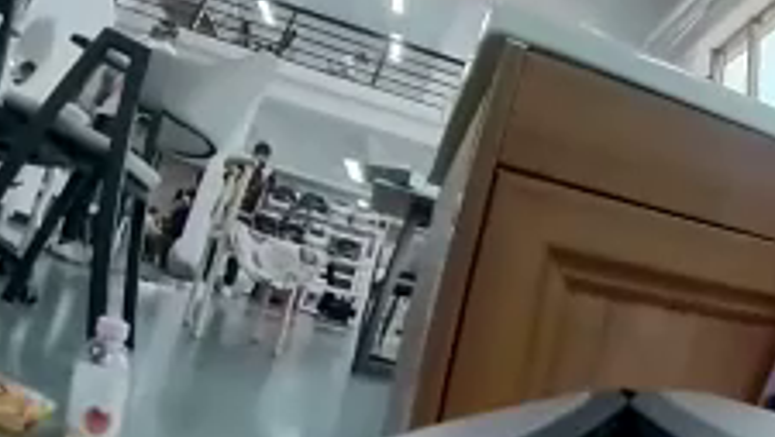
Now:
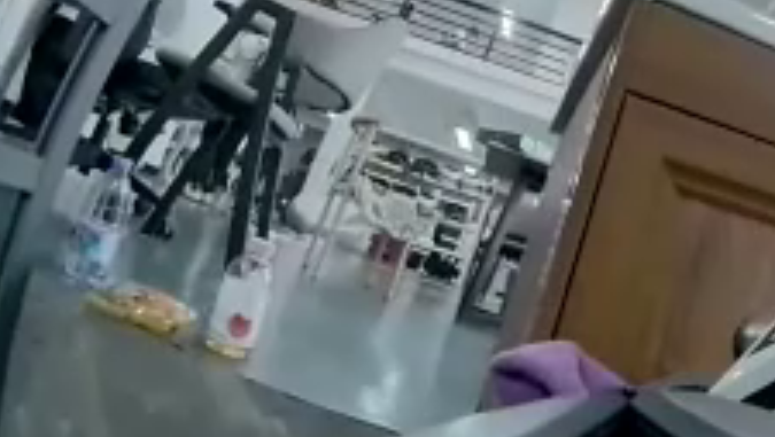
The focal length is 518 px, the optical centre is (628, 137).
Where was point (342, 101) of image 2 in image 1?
[208, 145]
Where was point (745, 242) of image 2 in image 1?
[646, 329]
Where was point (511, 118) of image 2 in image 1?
[400, 150]
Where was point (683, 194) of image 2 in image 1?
[568, 281]
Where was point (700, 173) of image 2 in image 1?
[588, 255]
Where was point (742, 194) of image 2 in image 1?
[638, 274]
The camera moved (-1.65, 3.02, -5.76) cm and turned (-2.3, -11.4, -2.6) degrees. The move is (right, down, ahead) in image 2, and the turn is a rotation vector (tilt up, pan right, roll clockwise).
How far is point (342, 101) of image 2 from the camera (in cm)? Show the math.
Same point in image 1: (208, 145)
Lens distortion: too large to triangulate
Depth ≈ 126.5 cm
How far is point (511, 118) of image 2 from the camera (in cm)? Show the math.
Same point in image 1: (400, 150)
Lens distortion: too large to triangulate
Depth ≈ 698.0 cm
